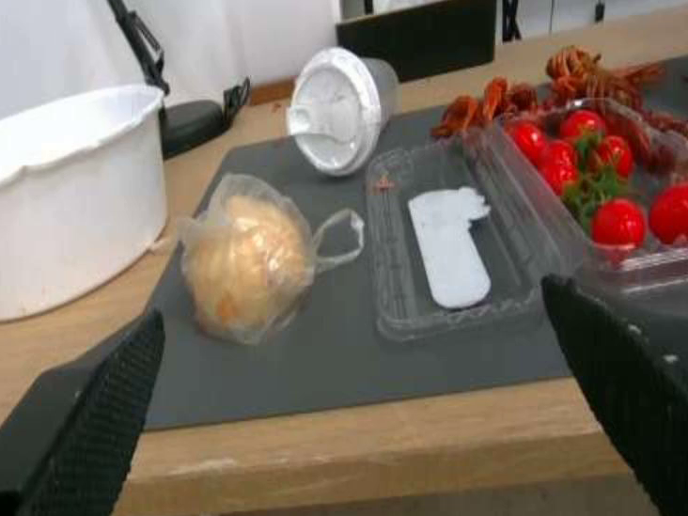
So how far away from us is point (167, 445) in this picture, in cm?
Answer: 23.2 centimetres
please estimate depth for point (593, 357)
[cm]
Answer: 10.2 centimetres
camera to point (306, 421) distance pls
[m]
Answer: 0.231 metres
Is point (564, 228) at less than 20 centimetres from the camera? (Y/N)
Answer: N
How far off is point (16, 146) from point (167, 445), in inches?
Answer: 15.0 inches
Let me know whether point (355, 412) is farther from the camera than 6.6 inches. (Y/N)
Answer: Y
